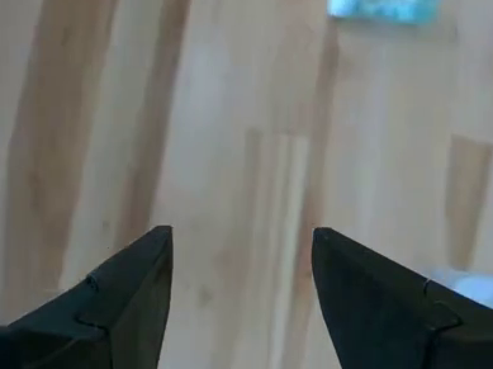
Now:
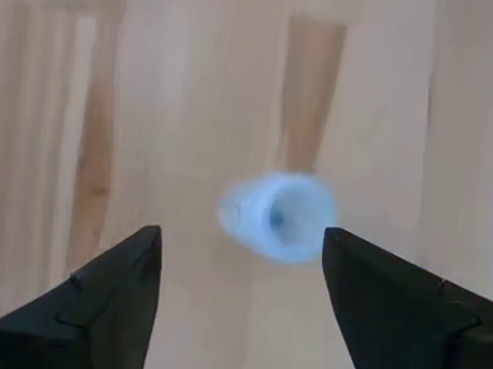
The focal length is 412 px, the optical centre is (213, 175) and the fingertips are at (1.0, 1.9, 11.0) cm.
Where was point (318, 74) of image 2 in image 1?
[473, 184]
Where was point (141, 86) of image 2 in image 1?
[341, 194]
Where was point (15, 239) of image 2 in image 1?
[249, 311]
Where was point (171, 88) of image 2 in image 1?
[363, 195]
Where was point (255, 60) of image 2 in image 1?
[424, 172]
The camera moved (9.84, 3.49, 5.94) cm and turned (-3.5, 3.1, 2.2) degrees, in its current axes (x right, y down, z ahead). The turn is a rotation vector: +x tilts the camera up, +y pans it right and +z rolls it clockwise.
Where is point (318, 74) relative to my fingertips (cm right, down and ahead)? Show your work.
In image 1: (473, 184)
Lens distortion: small
With the camera's turn undone = (473, 184) rotated by (3.5, -3.1, -2.2) degrees = (443, 150)
Shift in x = 443 - 318 = 125 px
Pixels from centre = 443 - 213 = 230 px
Depth = (focal length * move right - pixels from centre * move ahead) / shift = (412 * 9.84 - 230 * 5.94) / 125 = (4054.08 - 1366.2) / 125 = 2687.88 / 125 = 21.5 cm
Right of the camera = (x - centre x) * depth / focal length = (318 - 213) * 21.5 / 412 = 5.5 cm
Down from the camera = (y - centre y) * depth / focal length = (74 - 175) * 21.5 / 412 = -5.3 cm
Offset = (right, down, depth) - fingertips = (5.5, -5.3, 21.5) - (1.0, 1.9, 11.0) = (4.5, -7.2, 10.5) cm
Between the fingers? no
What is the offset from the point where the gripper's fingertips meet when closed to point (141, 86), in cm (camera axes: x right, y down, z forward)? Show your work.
In image 1: (341, 194)
Lens distortion: small
With the camera's turn undone = (341, 194) rotated by (3.5, -3.1, -2.2) degrees = (317, 164)
Shift in x = 317 - 141 = 176 px
Pixels from centre = 317 - 213 = 104 px
Depth = (focal length * move right - pixels from centre * move ahead) / shift = (412 * 9.84 - 104 * 5.94) / 176 = (4054.08 - 617.76) / 176 = 3436.32 / 176 = 19.5 cm
Right of the camera = (x - centre x) * depth / focal length = (141 - 213) * 19.5 / 412 = -3.4 cm
Down from the camera = (y - centre y) * depth / focal length = (86 - 175) * 19.5 / 412 = -4.2 cm
Offset = (right, down, depth) - fingertips = (-3.4, -4.2, 19.5) - (1.0, 1.9, 11.0) = (-4.4, -6.1, 8.5) cm
Between the fingers? no
